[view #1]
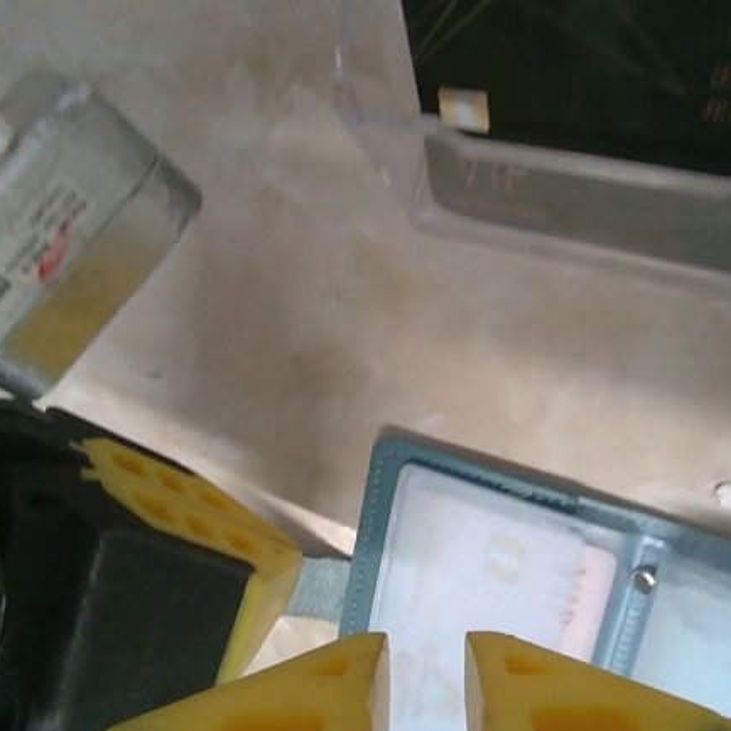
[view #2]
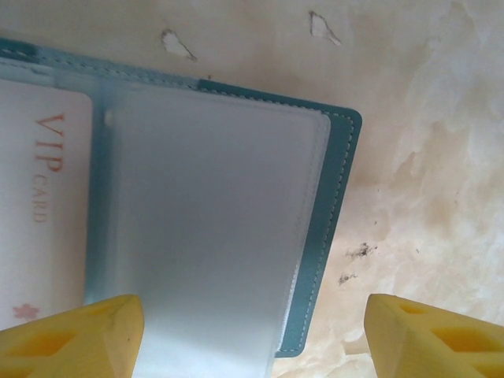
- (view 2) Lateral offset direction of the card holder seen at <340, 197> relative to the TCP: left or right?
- right
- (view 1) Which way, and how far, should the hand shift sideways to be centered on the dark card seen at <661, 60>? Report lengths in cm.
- 4.0cm right
